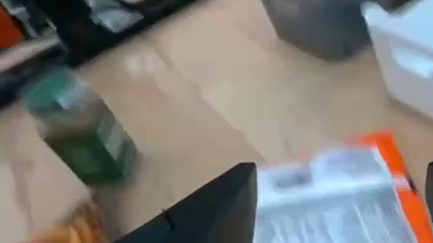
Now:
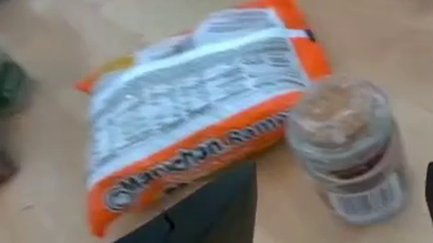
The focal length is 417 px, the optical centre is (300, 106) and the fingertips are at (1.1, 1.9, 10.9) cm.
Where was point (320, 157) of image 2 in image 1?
out of view
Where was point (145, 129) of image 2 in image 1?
out of view
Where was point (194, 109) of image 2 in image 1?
out of view
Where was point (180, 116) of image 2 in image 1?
out of view
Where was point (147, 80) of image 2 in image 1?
[275, 211]
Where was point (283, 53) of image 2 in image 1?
[391, 203]
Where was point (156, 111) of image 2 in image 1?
out of view
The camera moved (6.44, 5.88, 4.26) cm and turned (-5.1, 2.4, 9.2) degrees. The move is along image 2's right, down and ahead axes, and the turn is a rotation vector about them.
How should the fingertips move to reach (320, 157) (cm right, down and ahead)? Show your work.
Same point in image 1: out of view, so can't triangulate
Depth by eye: about 14.4 cm
Right of the camera = (x - centre x) * depth / focal length = (320 - 300) * 14.4 / 417 = 0.7 cm
Down from the camera = (y - centre y) * depth / focal length = (157 - 106) * 14.4 / 417 = 1.8 cm
Offset = (right, down, depth) - fingertips = (0.7, 1.8, 14.4) - (1.1, 1.9, 10.9) = (-0.4, -0.1, 3.5) cm
Would the fingertips close on that exact spot? no
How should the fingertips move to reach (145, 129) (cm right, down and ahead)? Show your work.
Same point in image 1: out of view, so can't triangulate
Depth by eye: about 20.3 cm
Right of the camera = (x - centre x) * depth / focal length = (145 - 300) * 20.3 / 417 = -7.5 cm
Down from the camera = (y - centre y) * depth / focal length = (129 - 106) * 20.3 / 417 = 1.1 cm
Offset = (right, down, depth) - fingertips = (-7.5, 1.1, 20.3) - (1.1, 1.9, 10.9) = (-8.6, -0.8, 9.4) cm
Would the fingertips close on that exact spot? no
